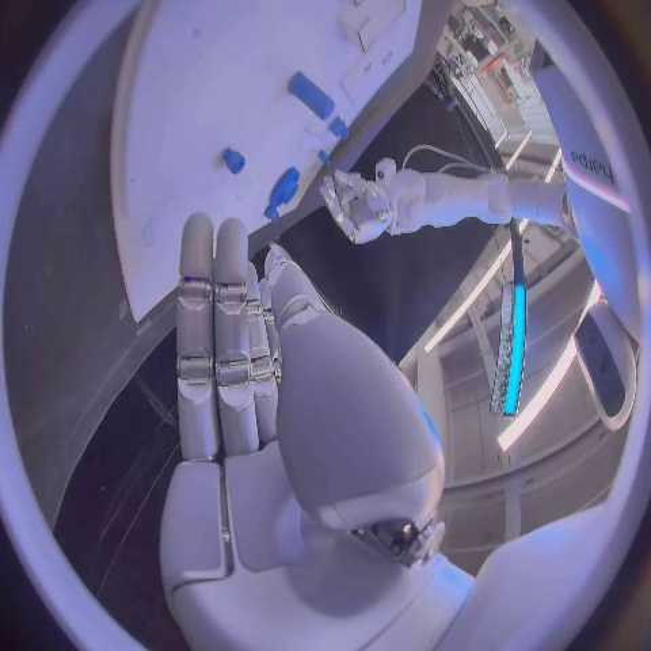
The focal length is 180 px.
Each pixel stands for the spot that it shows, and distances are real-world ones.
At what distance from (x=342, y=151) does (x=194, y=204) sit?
0.424 meters

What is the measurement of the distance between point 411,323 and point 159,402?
1.420 m

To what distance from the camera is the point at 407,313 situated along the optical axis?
3.645 ft

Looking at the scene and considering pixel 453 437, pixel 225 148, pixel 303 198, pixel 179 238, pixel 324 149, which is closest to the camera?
pixel 225 148

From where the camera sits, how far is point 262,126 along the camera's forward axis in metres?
0.124

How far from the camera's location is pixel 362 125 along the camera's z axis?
35.3 cm

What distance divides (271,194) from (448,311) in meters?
3.540

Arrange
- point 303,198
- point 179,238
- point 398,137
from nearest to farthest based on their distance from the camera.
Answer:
point 179,238, point 303,198, point 398,137

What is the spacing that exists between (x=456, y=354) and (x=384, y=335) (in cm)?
238.4

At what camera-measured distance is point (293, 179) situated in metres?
0.249

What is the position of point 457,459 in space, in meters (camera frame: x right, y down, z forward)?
(1.902, 1.469, 1.815)

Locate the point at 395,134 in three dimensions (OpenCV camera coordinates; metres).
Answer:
(0.293, -0.585, 0.517)

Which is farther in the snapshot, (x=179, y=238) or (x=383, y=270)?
(x=383, y=270)

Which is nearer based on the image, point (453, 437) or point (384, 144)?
point (384, 144)

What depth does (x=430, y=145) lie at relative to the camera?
49.6 cm

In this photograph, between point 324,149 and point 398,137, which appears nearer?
point 324,149

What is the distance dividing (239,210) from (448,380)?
3344 millimetres

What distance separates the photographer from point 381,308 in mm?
1129

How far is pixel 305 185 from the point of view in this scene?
35.9cm

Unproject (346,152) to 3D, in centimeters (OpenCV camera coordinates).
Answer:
(8.0, -40.1, 43.5)

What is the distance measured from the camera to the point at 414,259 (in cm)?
94.6

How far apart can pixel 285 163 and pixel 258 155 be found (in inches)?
2.94

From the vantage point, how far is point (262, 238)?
359 mm
